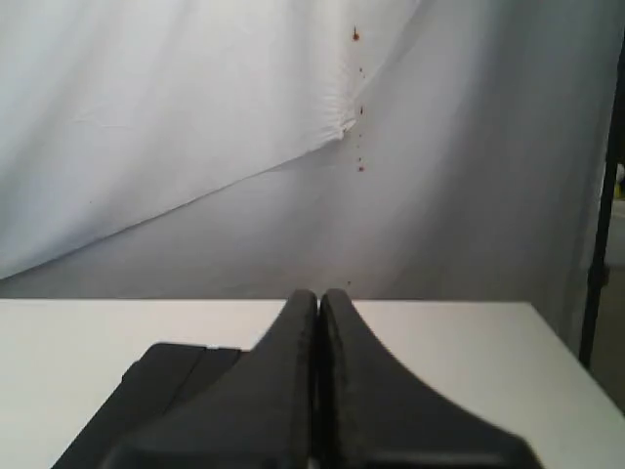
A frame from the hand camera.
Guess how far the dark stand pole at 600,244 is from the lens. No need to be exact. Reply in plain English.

38 inches from the camera.

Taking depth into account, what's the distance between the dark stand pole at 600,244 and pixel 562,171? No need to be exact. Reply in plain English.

About 6 inches, straight-line.

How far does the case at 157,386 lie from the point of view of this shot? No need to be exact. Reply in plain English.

It's roughly 18 inches from the lens.

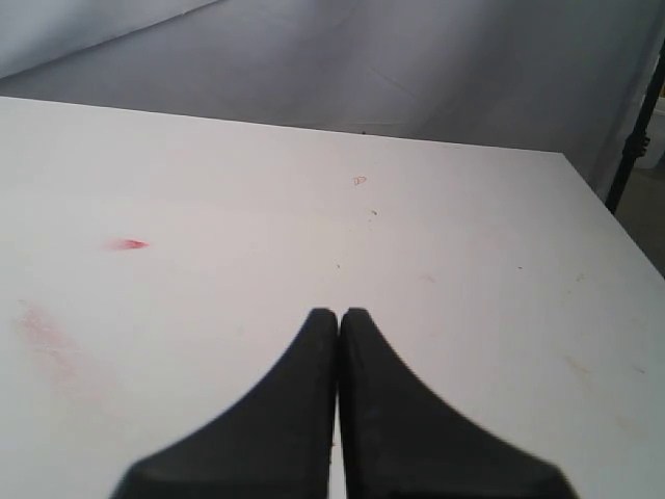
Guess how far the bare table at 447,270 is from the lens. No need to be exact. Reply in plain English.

18 inches from the camera.

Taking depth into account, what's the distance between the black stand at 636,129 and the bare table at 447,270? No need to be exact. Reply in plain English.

About 27 inches, straight-line.

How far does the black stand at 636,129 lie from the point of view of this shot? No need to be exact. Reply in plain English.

It's roughly 37 inches from the lens.

